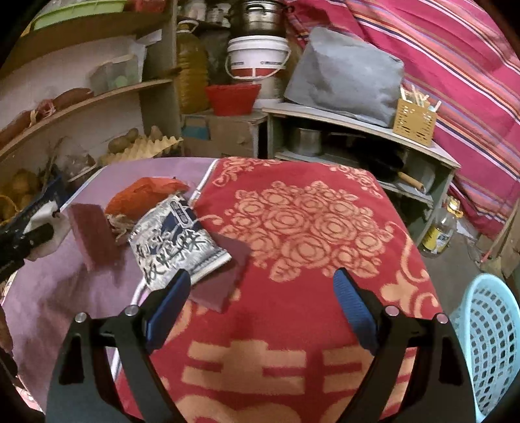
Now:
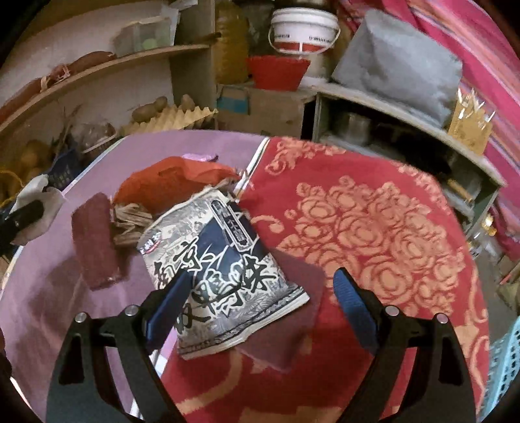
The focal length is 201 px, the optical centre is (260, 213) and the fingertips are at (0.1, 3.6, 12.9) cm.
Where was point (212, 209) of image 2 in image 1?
[170, 206]
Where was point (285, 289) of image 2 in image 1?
[212, 249]
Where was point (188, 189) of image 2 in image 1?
[155, 199]
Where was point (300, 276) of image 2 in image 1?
[228, 246]
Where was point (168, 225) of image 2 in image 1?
[143, 222]
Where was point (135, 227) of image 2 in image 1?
[126, 231]
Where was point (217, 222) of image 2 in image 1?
[172, 213]
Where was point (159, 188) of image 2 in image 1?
[136, 201]
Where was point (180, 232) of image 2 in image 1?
[151, 223]
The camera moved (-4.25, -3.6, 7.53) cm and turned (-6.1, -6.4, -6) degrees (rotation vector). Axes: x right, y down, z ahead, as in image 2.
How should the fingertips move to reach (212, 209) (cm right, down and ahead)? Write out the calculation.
In image 1: (170, 206)
Lens distortion: small
Without the rotation = (170, 206) rotated by (6.1, 6.4, 6) degrees = (197, 177)
Disparity in y = 177 - 209 = -32 px
Pixels from centre = 177 - 213 = -36 px
Depth = (focal length * move down - pixels from centre * move ahead) / disparity = (201 * (-3.6) - (-36) * 7.53) / (-32) = (-723.6 - (-271.08)) / (-32) = -452.52 / (-32) = 14.1 cm
Right of the camera = (x - centre x) * depth / focal length = (212 - 260) * 14.1 / 201 = -3.4 cm
Down from the camera = (y - centre y) * depth / focal length = (209 - 213) * 14.1 / 201 = -0.3 cm
Offset = (right, down, depth) - fingertips = (-3.4, -0.3, 14.1) - (0.1, 3.6, 12.9) = (-3.5, -3.9, 1.2) cm
Would the fingertips close on that exact spot? no
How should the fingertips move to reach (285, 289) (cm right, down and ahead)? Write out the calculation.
In image 1: (212, 249)
Lens distortion: small
Without the rotation = (212, 249) rotated by (6.1, 6.4, 6) degrees = (233, 223)
Disparity in y = 223 - 289 = -66 px
Pixels from centre = 223 - 213 = 10 px
Depth = (focal length * move down - pixels from centre * move ahead) / disparity = (201 * (-3.6) - 10 * 7.53) / (-66) = (-723.6 - 75.3) / (-66) = -798.9 / (-66) = 12.1 cm
Right of the camera ≈ 1.6 cm
Down from the camera ≈ 4.8 cm
Offset = (right, down, depth) - fingertips = (1.6, 4.8, 12.1) - (0.1, 3.6, 12.9) = (1.5, 1.2, -0.8) cm
Would the fingertips close on that exact spot? yes
